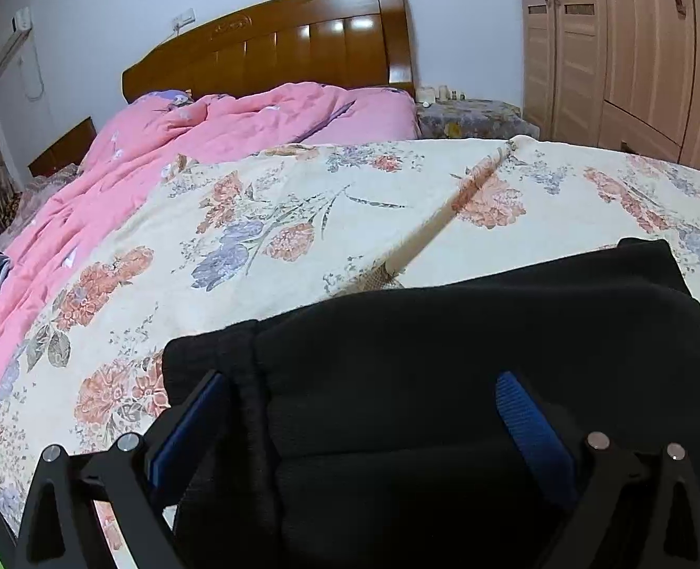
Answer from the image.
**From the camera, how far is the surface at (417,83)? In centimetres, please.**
Looks like 142.6 centimetres.

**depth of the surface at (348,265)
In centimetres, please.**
That's 25.3 centimetres.

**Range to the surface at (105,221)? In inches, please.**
The camera is 21.6 inches from the surface at (105,221).

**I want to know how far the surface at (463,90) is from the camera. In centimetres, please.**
The camera is 141.6 centimetres from the surface at (463,90).

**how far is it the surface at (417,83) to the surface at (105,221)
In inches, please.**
Somewhere around 60.5 inches.

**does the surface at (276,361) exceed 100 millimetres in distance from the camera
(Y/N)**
Y.

